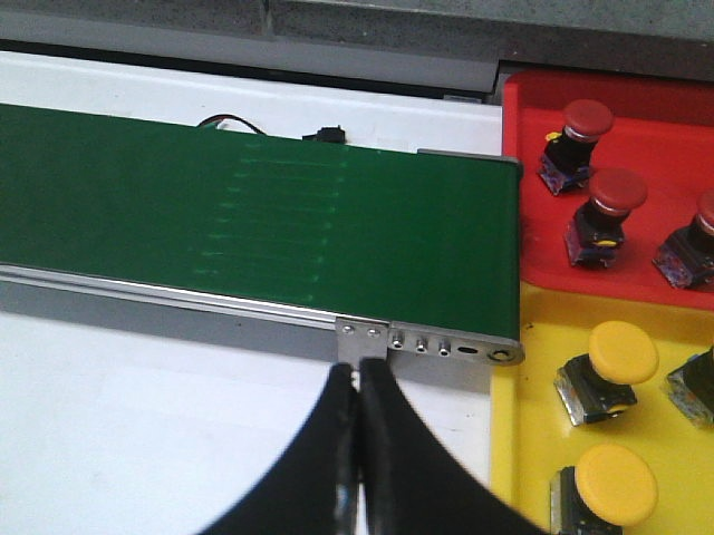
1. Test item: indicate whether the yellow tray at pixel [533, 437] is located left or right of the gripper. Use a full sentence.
To bring the tool in line with the yellow tray at pixel [533, 437], nudge it right.
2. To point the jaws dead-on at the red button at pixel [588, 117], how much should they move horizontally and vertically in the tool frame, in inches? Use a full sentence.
In the wrist camera view, aligning the jaws with the red button at pixel [588, 117] takes a move of 6.8 inches right and 0.8 inches up.
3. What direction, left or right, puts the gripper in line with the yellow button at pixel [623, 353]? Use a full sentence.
To grasp the yellow button at pixel [623, 353], the jaws have to slide right.
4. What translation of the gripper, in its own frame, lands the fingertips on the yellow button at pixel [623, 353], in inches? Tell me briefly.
You'd move 5.7 inches right, 3.4 inches down and 6.6 inches forward.
